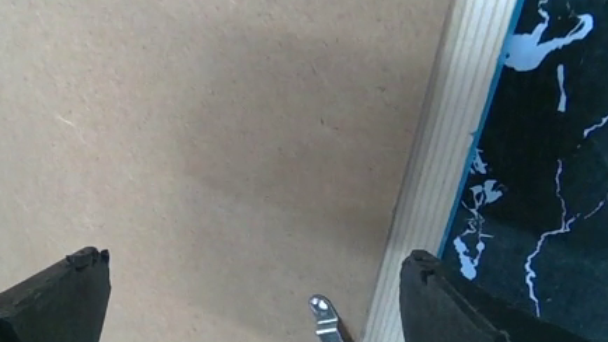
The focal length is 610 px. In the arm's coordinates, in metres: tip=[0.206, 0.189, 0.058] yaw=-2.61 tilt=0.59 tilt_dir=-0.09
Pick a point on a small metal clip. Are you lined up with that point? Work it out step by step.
Small metal clip: at (331, 331)
Spot straight below the gripper: (292, 214)
Error right in the picture ≈ 0.013 m
Error up in the picture ≈ -0.038 m
Picture right, in the arm's axes = (cos(yaw), sin(yaw)) = (cos(-2.61), sin(-2.61)) = (-0.862, -0.507)
Picture up, in the arm's axes = (-sin(yaw), cos(yaw)) = (0.507, -0.862)
Move = error right × picture right + error up × picture up = 0.013 × (-0.862, -0.507) + (-0.038) × (0.507, -0.862) = (-0.030, 0.026) m
New position = tip + move = (0.206, 0.189) + (-0.030, 0.026) = (0.176, 0.215) m
Distance to move = √((-0.030)² + 0.026²) = 0.040 m
Lined up (within 0.02 m)? 0.040 ≥ 0.02, so no
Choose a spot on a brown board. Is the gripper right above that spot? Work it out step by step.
Brown board: at (100, 53)
Spot straight below the gripper: (292, 214)
Error right in the picture ≈ -0.061 m
Error up in the picture ≈ 0.036 m
Picture right, in the arm's axes = (cos(yaw), sin(yaw)) = (cos(-2.61), sin(-2.61)) = (-0.862, -0.507)
Picture up, in the arm's axes = (-sin(yaw), cos(yaw)) = (0.507, -0.862)
Move = error right × picture right + error up × picture up = -0.061 × (-0.862, -0.507) + 0.036 × (0.507, -0.862) = (0.071, 0.000) m
New position = tip + move = (0.206, 0.189) + (0.071, 0.000) = (0.277, 0.189) m
Distance to move = √(0.071² + 0.000²) = 0.071 m
Lined up (within 0.02 m)? 0.071 ≥ 0.02, so no
